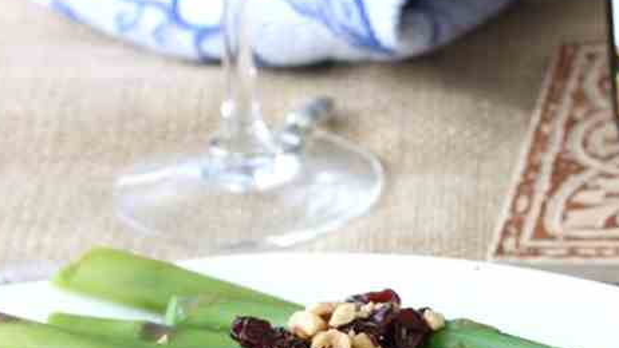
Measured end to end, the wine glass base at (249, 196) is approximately 7.9 cm.
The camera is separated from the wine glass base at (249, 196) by 77.3 cm.
